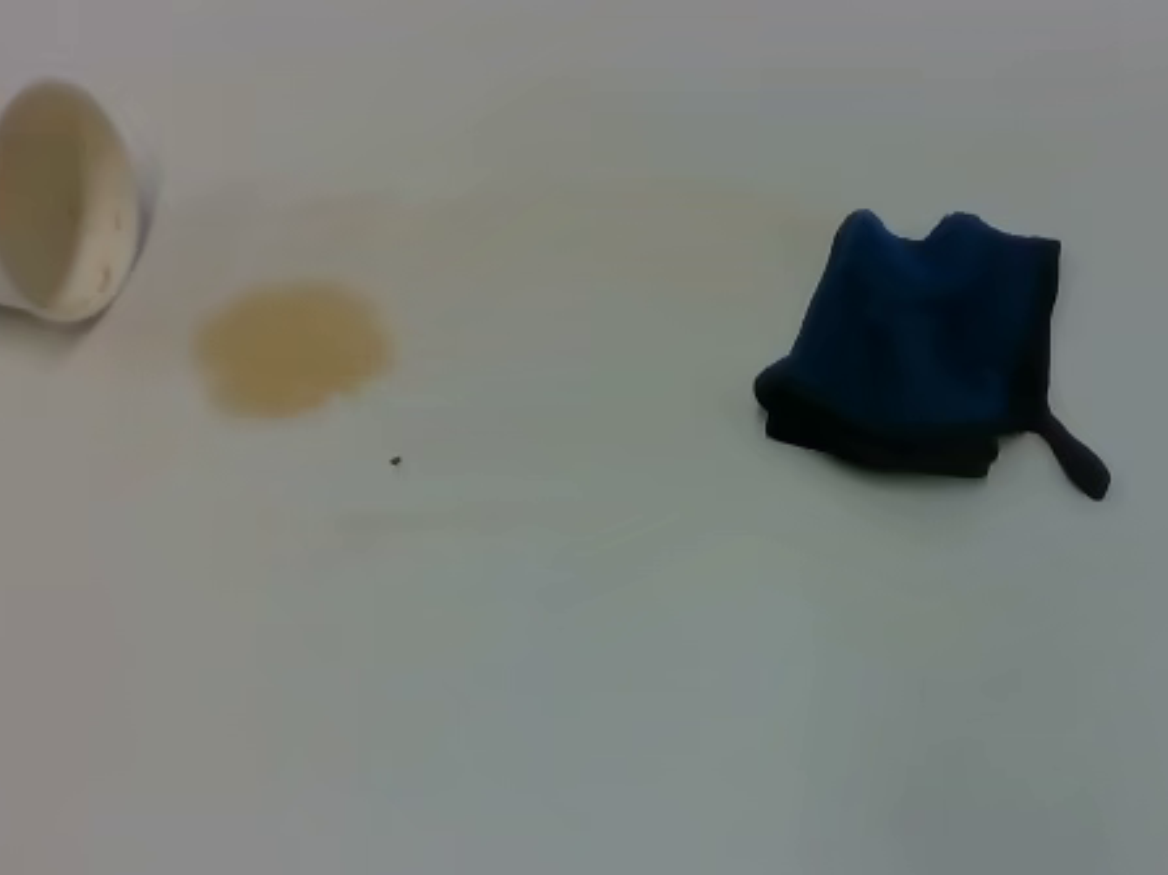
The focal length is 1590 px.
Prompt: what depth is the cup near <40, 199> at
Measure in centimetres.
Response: 61.8 cm

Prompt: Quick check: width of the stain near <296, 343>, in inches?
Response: 2.9 in

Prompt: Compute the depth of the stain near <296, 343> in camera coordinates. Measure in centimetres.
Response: 62.7 cm

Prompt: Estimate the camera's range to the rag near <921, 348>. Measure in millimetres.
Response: 608 mm

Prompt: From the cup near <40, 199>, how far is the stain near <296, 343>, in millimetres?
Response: 110 mm

